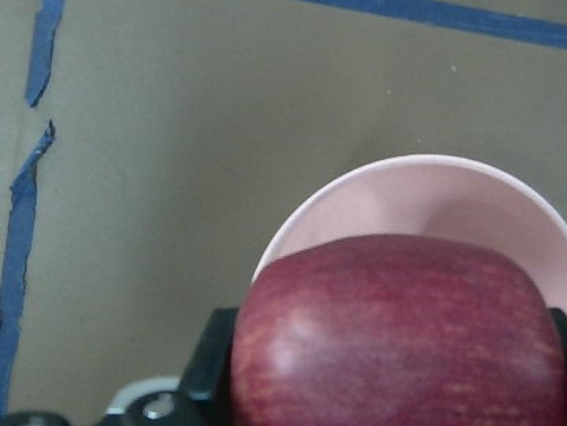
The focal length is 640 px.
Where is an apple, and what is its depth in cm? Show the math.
Location: (400, 388)
Opposite edges: (232, 376), (566, 376)
Size in the image = 566 - 232 = 334 px
Real size ≈ 6.5 cm
Depth = focal length * real size / size in the image = 640 * 6.5 / 334 = 12.5 cm
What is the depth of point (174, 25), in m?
0.248
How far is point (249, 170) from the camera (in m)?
0.257
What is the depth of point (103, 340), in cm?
25.9
